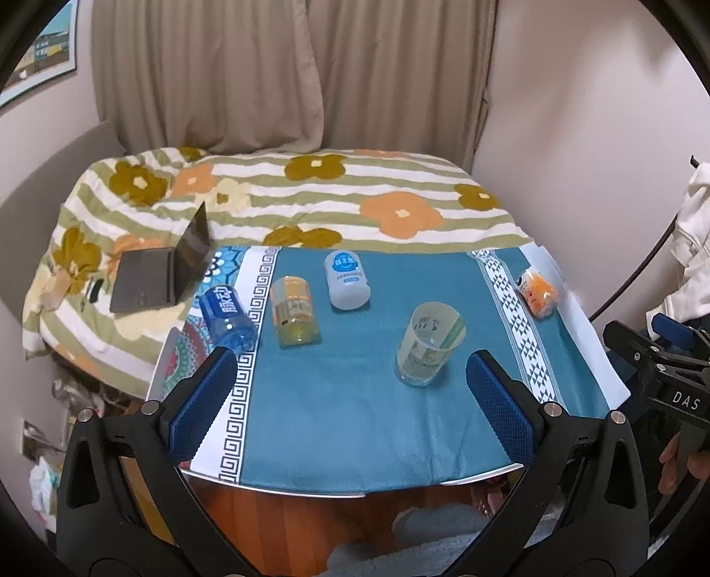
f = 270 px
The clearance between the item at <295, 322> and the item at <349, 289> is 1.2 in.
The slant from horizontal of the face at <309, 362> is 0 deg.
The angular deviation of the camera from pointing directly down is 42 deg.
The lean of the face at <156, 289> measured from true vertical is 74 deg.
